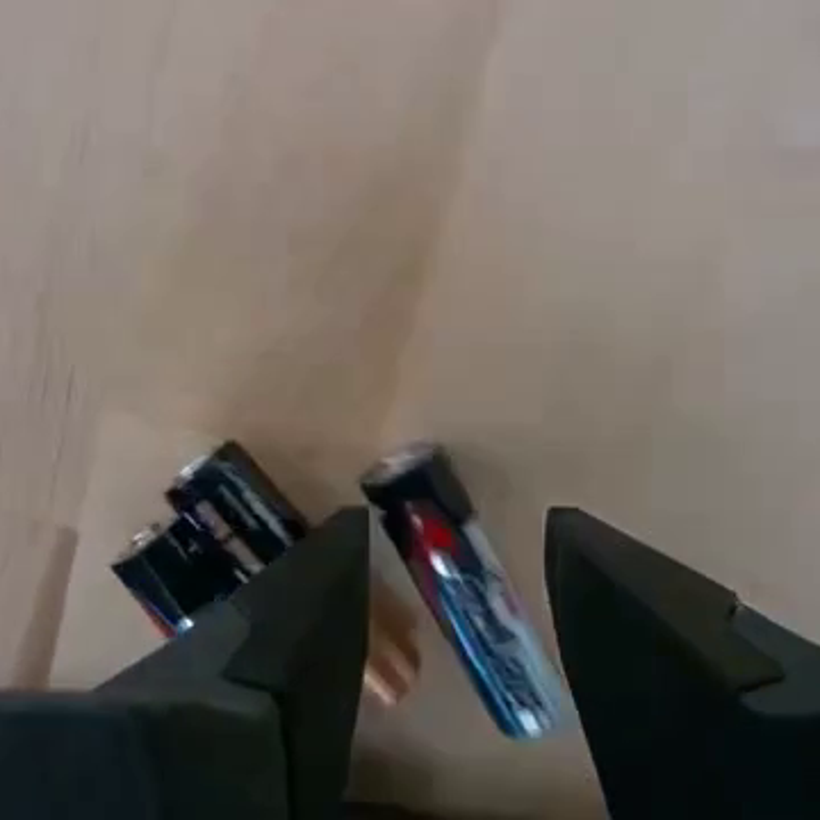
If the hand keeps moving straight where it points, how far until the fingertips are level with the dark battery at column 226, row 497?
0.6 cm
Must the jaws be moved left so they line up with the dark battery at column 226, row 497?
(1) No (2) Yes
(2)
